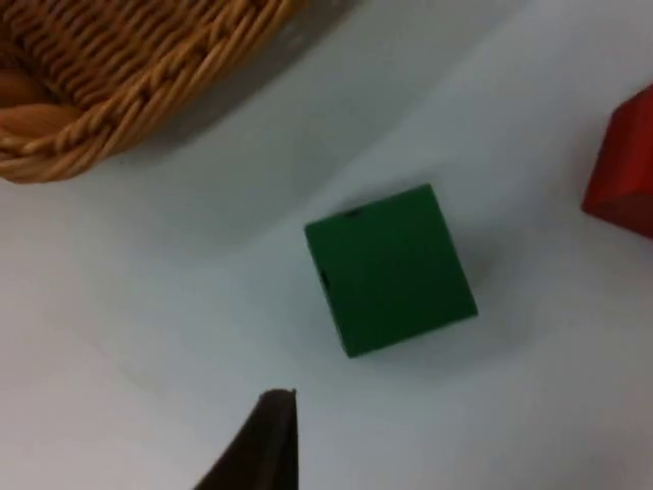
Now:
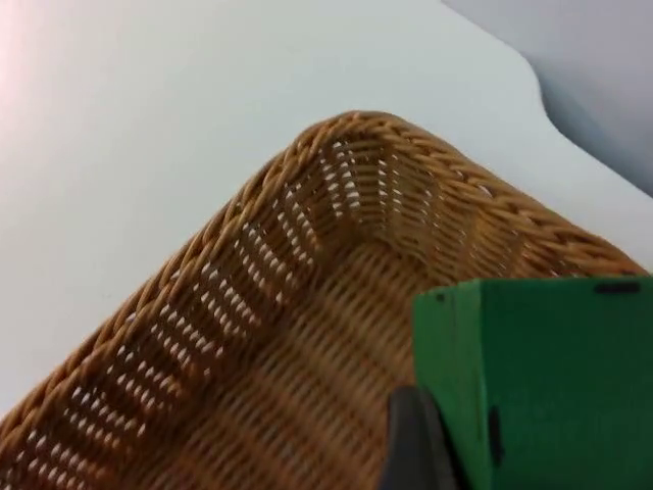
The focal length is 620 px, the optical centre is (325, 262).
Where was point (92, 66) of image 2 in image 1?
out of view
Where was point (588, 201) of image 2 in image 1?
out of view
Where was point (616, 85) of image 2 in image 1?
out of view
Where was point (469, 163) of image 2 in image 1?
out of view
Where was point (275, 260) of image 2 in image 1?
out of view
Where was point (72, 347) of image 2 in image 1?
out of view
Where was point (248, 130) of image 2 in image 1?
out of view
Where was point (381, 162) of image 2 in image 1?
out of view
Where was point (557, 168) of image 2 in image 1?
out of view
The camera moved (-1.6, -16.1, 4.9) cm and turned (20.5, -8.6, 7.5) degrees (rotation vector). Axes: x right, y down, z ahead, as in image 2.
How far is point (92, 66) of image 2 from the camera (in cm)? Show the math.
Match in image 1: out of view, so can't triangulate
Depth by eye ≈ 42.1 cm
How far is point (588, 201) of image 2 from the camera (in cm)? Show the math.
Match in image 1: out of view, so can't triangulate
Depth by eye ≈ 32.1 cm
